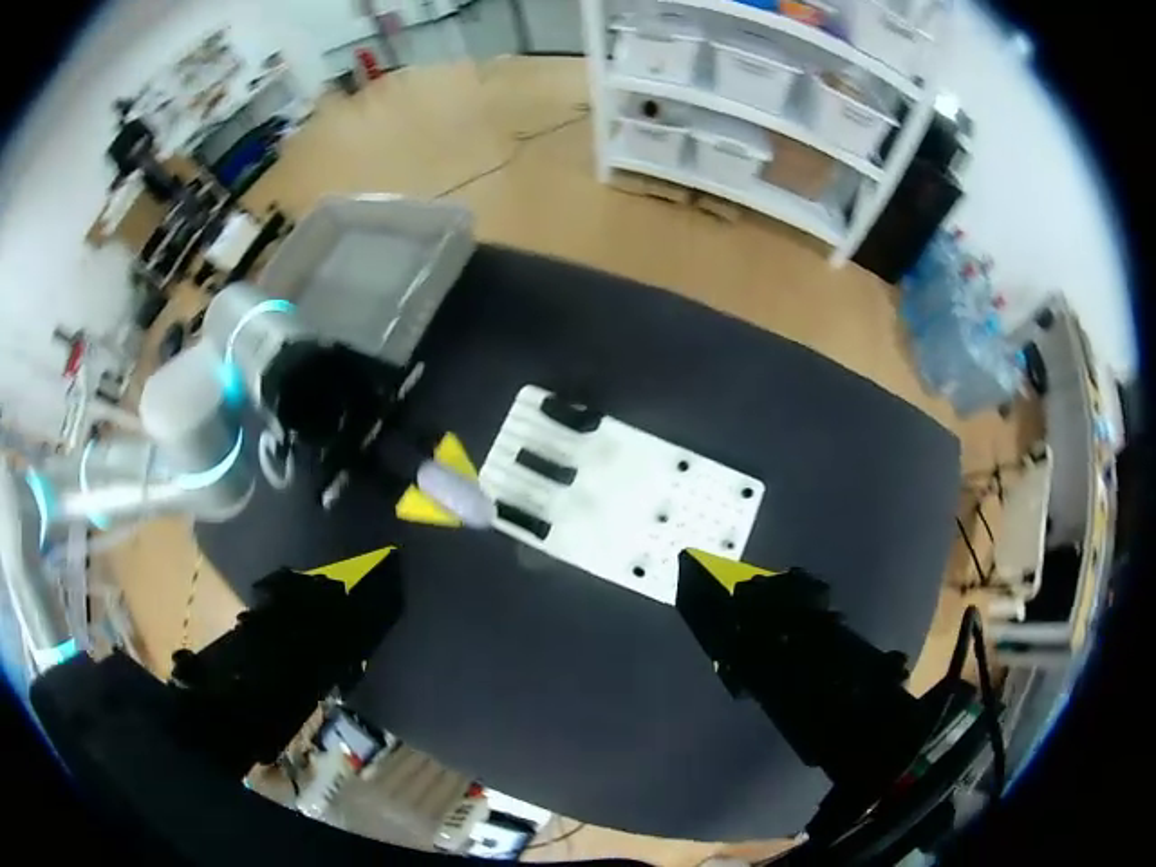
### check: width of the board < 300 mm?
yes

